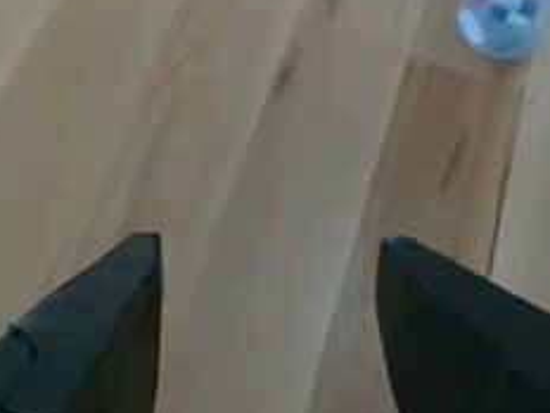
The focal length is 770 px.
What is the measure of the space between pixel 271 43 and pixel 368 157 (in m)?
0.06

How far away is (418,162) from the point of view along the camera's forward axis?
26.8 centimetres

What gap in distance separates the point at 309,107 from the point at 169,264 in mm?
76

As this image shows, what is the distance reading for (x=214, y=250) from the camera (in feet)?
0.82

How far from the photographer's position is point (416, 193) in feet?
0.86

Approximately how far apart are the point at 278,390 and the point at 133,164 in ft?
0.29

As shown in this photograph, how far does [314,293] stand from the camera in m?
0.25

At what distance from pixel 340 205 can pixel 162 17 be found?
9.9cm

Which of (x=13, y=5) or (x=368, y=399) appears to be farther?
(x=13, y=5)

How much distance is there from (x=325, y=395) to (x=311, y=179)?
0.232 ft

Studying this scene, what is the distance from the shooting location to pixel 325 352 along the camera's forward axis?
0.787 feet

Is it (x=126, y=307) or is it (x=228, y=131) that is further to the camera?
(x=228, y=131)

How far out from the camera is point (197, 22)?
28.6 centimetres

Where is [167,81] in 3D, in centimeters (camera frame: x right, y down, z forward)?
(-3.9, -4.5, 27.4)

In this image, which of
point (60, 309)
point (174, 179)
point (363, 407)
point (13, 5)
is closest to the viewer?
point (60, 309)

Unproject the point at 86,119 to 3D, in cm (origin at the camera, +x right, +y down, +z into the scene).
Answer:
(-6.7, -3.0, 26.5)

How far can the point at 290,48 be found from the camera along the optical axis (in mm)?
284

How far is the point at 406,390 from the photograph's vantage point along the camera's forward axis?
97mm

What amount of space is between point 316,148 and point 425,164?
38 millimetres

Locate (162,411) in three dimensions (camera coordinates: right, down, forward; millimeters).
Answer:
(-33, 60, 229)

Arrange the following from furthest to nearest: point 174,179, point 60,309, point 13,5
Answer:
point 13,5 > point 174,179 > point 60,309

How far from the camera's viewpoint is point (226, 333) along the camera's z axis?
240mm

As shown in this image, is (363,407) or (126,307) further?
(363,407)
